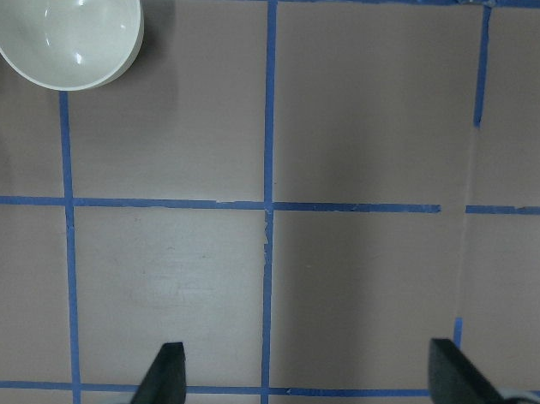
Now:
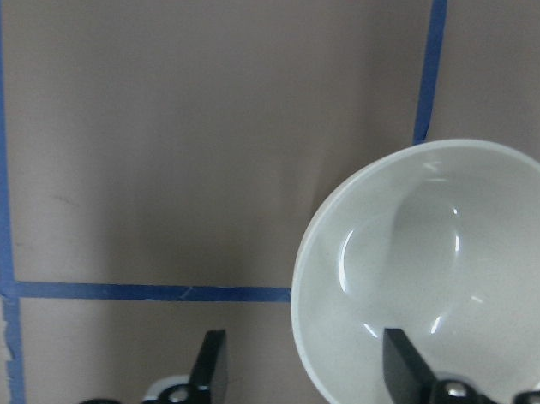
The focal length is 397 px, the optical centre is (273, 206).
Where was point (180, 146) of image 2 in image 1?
[330, 118]
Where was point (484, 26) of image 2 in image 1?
[511, 46]
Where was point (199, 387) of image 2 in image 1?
on the gripper
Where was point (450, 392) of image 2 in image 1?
on the gripper
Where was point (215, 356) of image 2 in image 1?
on the gripper
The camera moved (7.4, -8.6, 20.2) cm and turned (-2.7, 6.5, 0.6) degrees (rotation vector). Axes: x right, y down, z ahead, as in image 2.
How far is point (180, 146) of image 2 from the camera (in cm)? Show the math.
Match in image 1: (330, 118)
Lens distortion: small
With the camera's turn undone = (330, 118) rotated by (2.7, -6.5, -0.6) degrees = (284, 99)
Disparity in x = 284 - 180 = 104 px
Pixels from centre = 284 - 273 = 11 px
Depth = (focal length * move right - pixels from centre * move ahead) / disparity = (397 * 7.4 - 11 * 20.2) / 104 = (2937.8 - 222.2) / 104 = 2715.6 / 104 = 26.1 cm
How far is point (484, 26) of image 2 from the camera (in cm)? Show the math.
Match in image 1: (511, 46)
Lens distortion: small
With the camera's turn undone = (511, 46) rotated by (2.7, -6.5, -0.6) degrees = (456, 32)
Disparity in x = 456 - 484 = -28 px
Pixels from centre = 456 - 273 = 183 px
Depth = (focal length * move right - pixels from centre * move ahead) / disparity = (397 * 7.4 - 183 * 20.2) / (-28) = (2937.8 - 3696.6) / (-28) = -758.8 / (-28) = 27.1 cm
